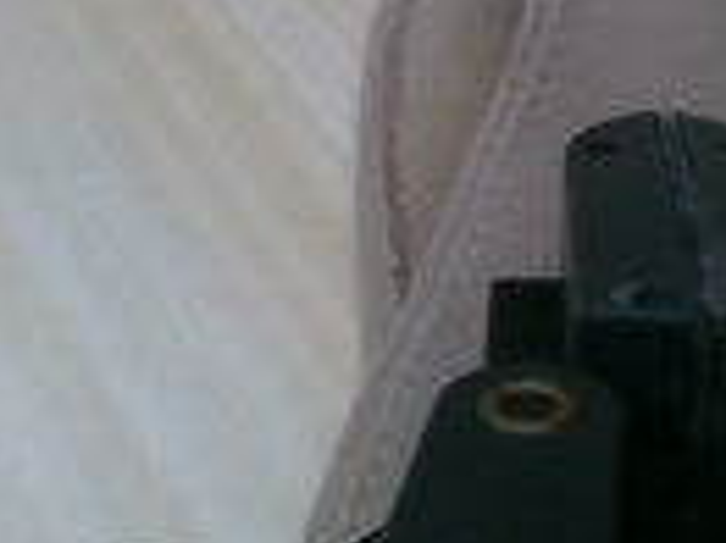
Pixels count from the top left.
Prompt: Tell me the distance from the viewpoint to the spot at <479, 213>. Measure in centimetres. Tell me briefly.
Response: 10 centimeters, roughly.

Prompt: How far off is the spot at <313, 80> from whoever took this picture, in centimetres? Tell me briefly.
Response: 13 centimeters, roughly.

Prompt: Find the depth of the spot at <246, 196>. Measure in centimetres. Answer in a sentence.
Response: I'd estimate 13 centimeters.

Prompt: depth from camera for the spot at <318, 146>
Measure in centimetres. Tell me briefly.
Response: Roughly 13 centimeters from the viewpoint.

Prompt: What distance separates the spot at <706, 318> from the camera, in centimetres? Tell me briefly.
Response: Roughly 7 centimeters from the viewpoint.

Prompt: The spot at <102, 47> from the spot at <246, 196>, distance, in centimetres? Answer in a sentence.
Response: I get 3 centimeters.

